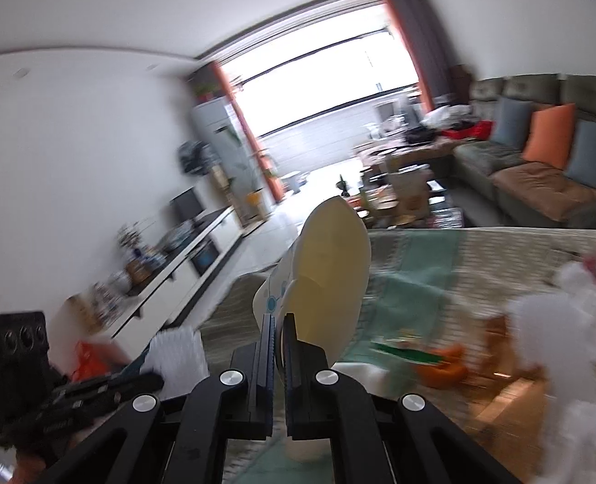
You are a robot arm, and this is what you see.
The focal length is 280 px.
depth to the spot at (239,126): 3.18 meters
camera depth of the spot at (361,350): 0.24 meters
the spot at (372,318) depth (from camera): 0.26 meters
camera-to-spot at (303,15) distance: 2.43 meters
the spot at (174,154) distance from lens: 2.66 meters
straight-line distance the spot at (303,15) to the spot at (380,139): 1.84 meters
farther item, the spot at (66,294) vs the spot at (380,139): the spot at (380,139)
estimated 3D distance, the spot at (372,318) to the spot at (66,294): 1.82 meters
